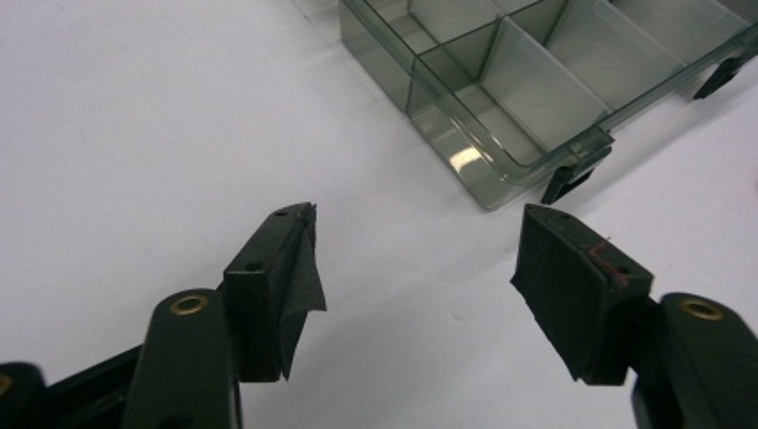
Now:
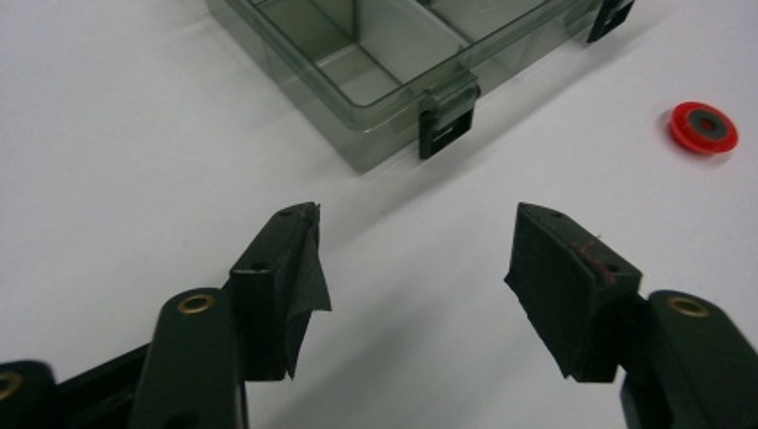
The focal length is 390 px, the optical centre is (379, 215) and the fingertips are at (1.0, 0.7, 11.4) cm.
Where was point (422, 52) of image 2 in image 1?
[556, 107]
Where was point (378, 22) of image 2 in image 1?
[508, 70]
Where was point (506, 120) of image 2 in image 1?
[615, 170]
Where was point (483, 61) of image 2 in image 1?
[617, 124]
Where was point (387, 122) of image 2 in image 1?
[534, 176]
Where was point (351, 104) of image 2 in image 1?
[513, 161]
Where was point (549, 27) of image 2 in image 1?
[669, 89]
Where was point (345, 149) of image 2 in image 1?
[473, 186]
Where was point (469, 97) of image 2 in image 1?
[602, 156]
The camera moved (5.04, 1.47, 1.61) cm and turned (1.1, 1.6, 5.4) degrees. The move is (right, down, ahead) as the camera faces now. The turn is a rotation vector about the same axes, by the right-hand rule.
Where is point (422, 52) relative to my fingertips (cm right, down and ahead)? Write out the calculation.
Same point in image 1: (556, 107)
Lens distortion: small
Corrected for the turn = (556, 107) rotated by (-1.1, -1.6, -5.4) degrees = (532, 101)
Disparity in x = 532 - 422 = 110 px
Pixels from centre = 532 - 379 = 153 px
Depth = (focal length * move right - pixels from centre * move ahead) / disparity = (390 * 5.04 - 153 * 1.61) / 110 = (1965.6 - 246.33) / 110 = 1719.27 / 110 = 15.6 cm
Right of the camera = (x - centre x) * depth / focal length = (422 - 379) * 15.6 / 390 = 1.7 cm
Down from the camera = (y - centre y) * depth / focal length = (52 - 215) * 15.6 / 390 = -6.5 cm
From the fingertips = (right, down, depth) - fingertips = (1.7, -6.5, 15.6) - (1.0, 0.7, 11.4) = (0.7, -7.2, 4.2) cm
Is that point where the fingertips would close? no
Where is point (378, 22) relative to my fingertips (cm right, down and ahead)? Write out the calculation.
Same point in image 1: (508, 70)
Lens distortion: small
Corrected for the turn = (508, 70) rotated by (-1.1, -1.6, -5.4) degrees = (482, 69)
Disparity in x = 482 - 378 = 104 px
Pixels from centre = 482 - 379 = 103 px
Depth = (focal length * move right - pixels from centre * move ahead) / disparity = (390 * 5.04 - 103 * 1.61) / 104 = (1965.6 - 165.83) / 104 = 1799.77 / 104 = 17.3 cm
Right of the camera = (x - centre x) * depth / focal length = (378 - 379) * 17.3 / 390 = 0.0 cm
Down from the camera = (y - centre y) * depth / focal length = (22 - 215) * 17.3 / 390 = -8.6 cm
From the fingertips = (right, down, depth) - fingertips = (0.0, -8.6, 17.3) - (1.0, 0.7, 11.4) = (-1.0, -9.3, 5.9) cm
Is that point where the fingertips would close? no
